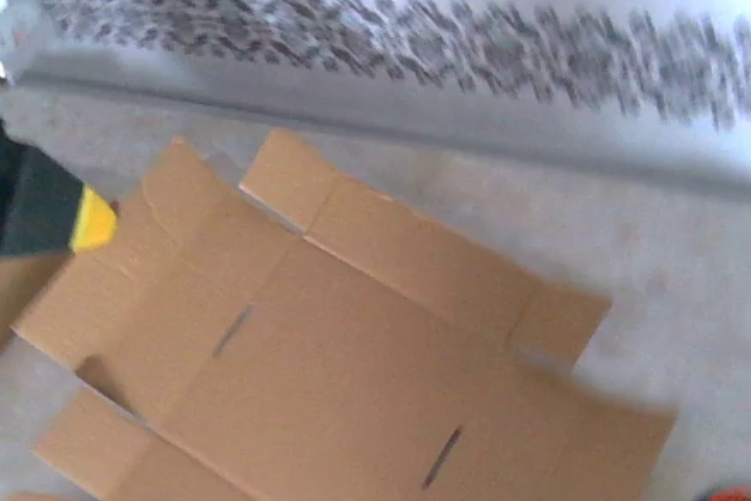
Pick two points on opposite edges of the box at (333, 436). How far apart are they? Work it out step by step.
Physical span ≈ 34.4 cm
Endpoints: (41, 436), (664, 436)
Span in the image = 664 − 41 = 623 px
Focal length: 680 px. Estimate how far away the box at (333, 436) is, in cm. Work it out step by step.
Depth = focal length × physical span ÷ span in the image = 680 × 34.4 ÷ 623 = 37.5 cm
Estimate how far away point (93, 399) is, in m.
0.392
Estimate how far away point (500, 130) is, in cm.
53.0
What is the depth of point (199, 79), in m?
0.650
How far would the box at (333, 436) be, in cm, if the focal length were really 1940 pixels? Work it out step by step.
Depth = focal length × physical span ÷ span in the image = 1940 × 34.4 ÷ 623 = 107.1 cm
